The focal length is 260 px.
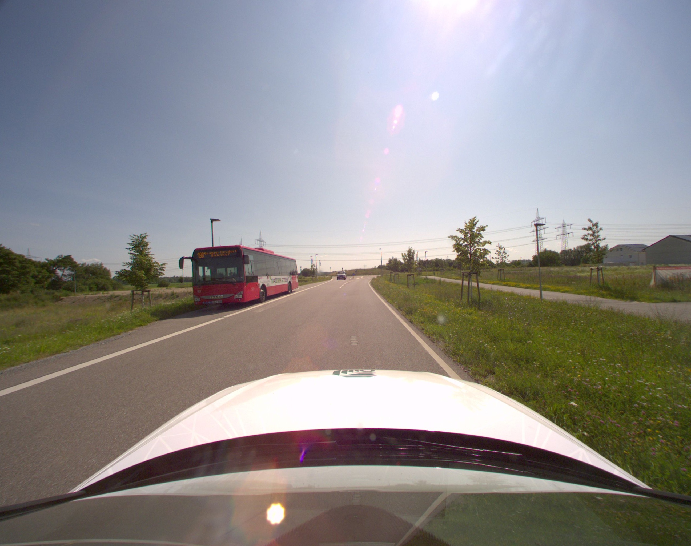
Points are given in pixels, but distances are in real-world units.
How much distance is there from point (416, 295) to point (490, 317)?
5.81 m

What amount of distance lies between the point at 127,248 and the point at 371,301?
12.3 m

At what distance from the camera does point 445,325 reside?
6.72 meters

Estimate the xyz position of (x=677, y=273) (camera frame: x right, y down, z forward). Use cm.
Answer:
(2358, 17, 1862)

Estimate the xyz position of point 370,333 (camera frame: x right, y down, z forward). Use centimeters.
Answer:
(50, 151, 641)

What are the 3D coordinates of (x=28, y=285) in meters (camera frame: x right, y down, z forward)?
(-72.86, 3.09, 58.55)

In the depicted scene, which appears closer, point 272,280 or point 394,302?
point 394,302

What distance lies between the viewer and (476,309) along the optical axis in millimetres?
8300

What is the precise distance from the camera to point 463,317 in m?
7.31

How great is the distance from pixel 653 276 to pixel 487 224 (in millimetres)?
17854

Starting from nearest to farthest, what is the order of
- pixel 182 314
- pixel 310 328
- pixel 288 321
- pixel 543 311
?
1. pixel 310 328
2. pixel 288 321
3. pixel 543 311
4. pixel 182 314

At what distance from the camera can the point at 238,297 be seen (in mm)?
11972

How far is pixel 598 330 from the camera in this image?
722 cm

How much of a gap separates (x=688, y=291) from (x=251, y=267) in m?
27.7

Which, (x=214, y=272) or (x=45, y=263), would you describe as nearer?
(x=214, y=272)

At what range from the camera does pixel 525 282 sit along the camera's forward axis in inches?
1153

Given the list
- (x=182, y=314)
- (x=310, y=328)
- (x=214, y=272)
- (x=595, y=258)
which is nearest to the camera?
(x=310, y=328)

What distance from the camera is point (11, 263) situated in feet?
185

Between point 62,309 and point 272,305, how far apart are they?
139 feet

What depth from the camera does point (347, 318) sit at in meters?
8.44

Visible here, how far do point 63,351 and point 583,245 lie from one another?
29.7 m

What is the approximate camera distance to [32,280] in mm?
59396

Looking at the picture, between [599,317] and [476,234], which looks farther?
[476,234]
